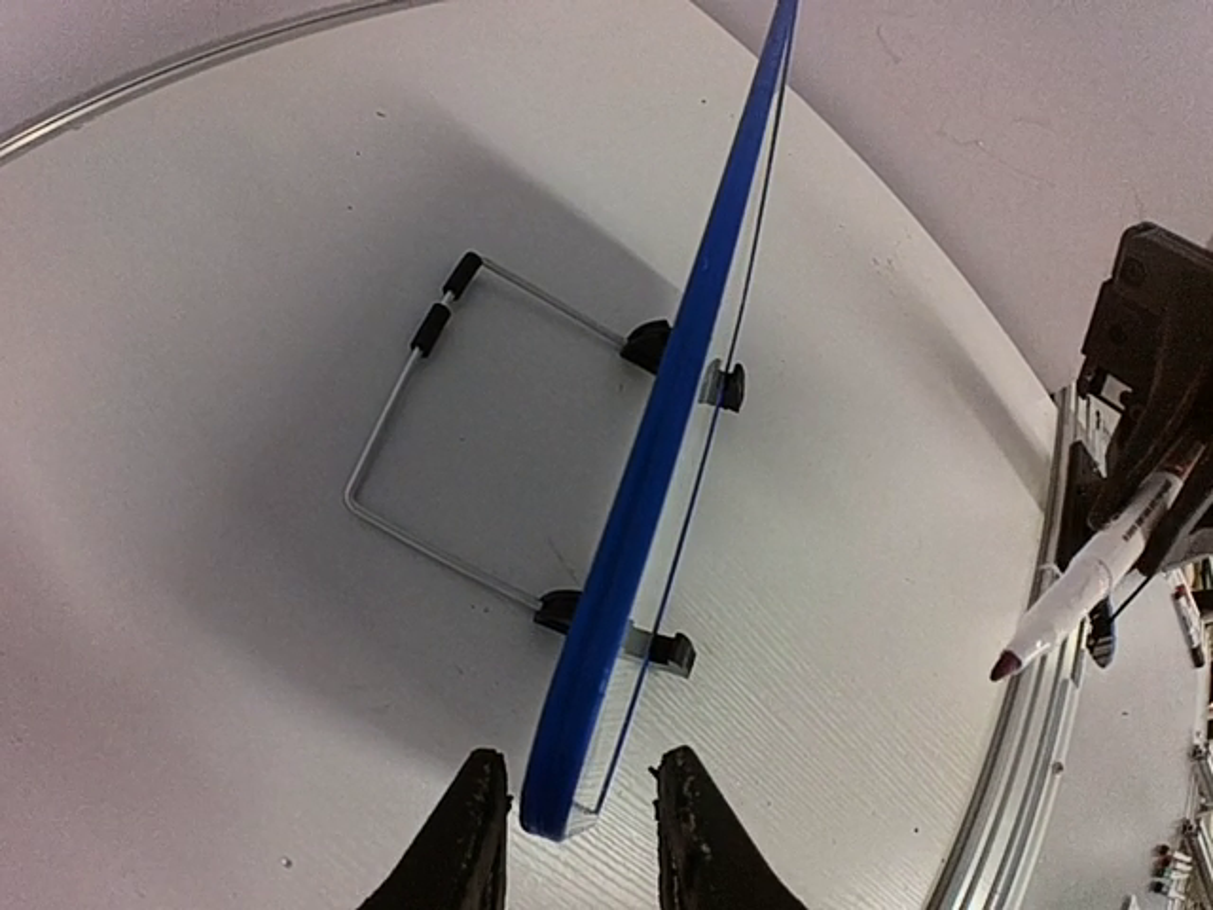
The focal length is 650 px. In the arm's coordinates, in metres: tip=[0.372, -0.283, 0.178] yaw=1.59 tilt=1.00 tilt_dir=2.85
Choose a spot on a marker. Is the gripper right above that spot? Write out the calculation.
Marker: at (1109, 554)
Going straight down, the gripper lands at: (407, 753)
Error right in the picture ≈ 0.084 m
Error up in the picture ≈ 0.027 m
Picture right, in the arm's axes = (cos(yaw), sin(yaw)) = (cos(1.59), sin(1.59)) = (-0.019, 1.000)
Picture up, in the arm's axes = (-sin(yaw), cos(yaw)) = (-1.000, -0.019)
Move = error right * picture right + error up * picture up = 0.084 * (-0.019, 1.000) + 0.027 * (-1.000, -0.019) = (-0.029, 0.083) m
Target = tip + move = (0.372, -0.283) + (-0.029, 0.083) = (0.343, -0.200) m
Distance to move = sqrt((-0.029)^2 + 0.083^2) = 0.088 m
Lined up (within 0.02 m)? 0.088 >= 0.02, so no
